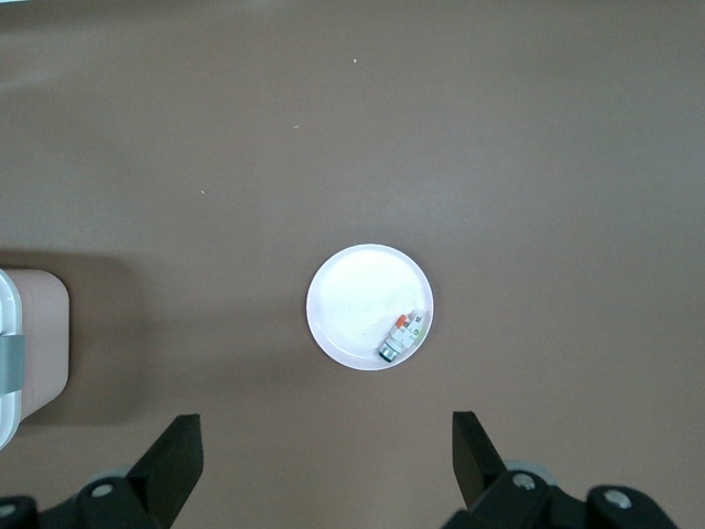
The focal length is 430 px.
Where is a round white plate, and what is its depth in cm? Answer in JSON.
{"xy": [368, 285], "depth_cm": 63.1}
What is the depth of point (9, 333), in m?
0.481
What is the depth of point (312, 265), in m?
0.630
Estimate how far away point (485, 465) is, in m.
0.115
